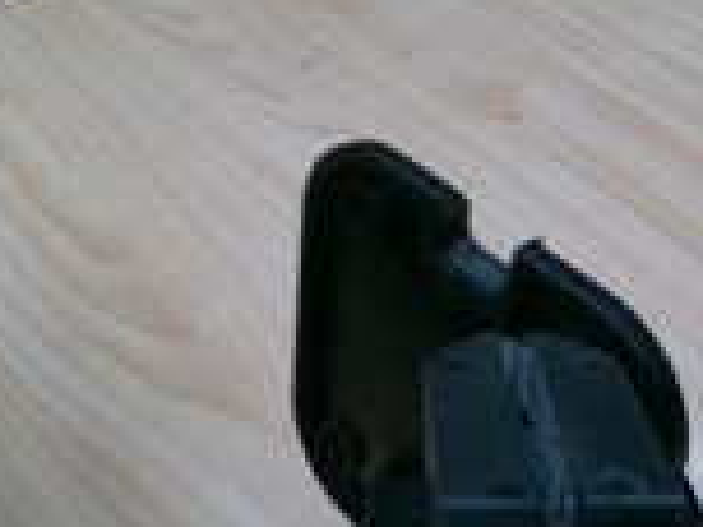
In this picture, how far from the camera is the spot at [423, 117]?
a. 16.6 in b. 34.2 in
a
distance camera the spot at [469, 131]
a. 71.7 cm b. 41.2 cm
b
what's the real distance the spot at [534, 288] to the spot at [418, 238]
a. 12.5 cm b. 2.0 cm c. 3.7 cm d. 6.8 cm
b
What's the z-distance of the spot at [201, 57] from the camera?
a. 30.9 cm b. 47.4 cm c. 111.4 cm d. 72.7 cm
b
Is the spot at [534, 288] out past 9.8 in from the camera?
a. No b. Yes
a
